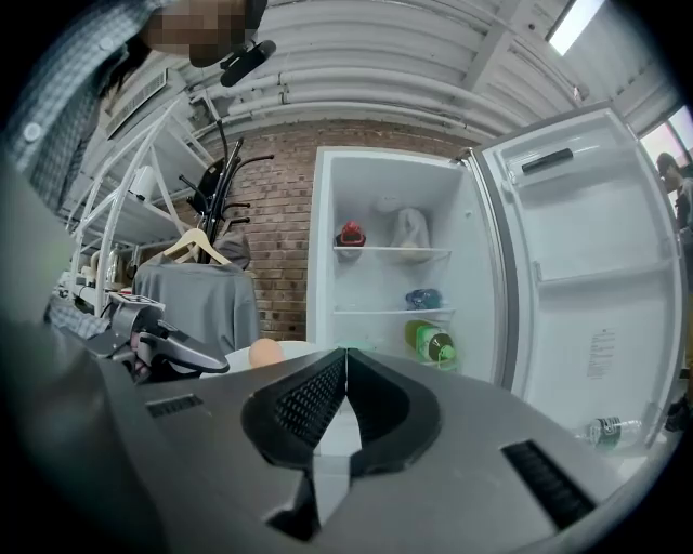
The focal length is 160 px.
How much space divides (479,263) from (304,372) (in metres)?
0.505

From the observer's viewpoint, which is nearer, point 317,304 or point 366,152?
point 317,304

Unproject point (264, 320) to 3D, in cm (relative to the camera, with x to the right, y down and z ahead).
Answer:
(-47.7, 27.3, 87.6)

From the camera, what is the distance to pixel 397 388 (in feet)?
0.204

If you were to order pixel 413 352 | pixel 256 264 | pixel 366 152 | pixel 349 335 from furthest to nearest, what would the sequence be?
pixel 256 264 → pixel 349 335 → pixel 413 352 → pixel 366 152

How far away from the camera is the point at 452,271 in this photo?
0.508 meters

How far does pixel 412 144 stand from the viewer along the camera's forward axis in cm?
107.3

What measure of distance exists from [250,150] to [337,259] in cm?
127.5

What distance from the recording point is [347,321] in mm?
739

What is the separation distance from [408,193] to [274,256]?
2.580ft

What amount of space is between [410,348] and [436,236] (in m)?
0.469

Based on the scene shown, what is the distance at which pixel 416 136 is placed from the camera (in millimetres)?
1094

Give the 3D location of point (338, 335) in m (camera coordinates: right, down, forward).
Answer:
(-0.039, 0.286, 0.728)

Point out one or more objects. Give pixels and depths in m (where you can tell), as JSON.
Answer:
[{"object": "small bottle", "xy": [611, 430]}, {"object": "pale bag", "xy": [408, 228], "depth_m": 0.625}]

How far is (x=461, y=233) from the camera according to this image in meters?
0.450

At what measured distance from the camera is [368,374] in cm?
8.4

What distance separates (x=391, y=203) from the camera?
0.591 meters

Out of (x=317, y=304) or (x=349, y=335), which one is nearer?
(x=317, y=304)
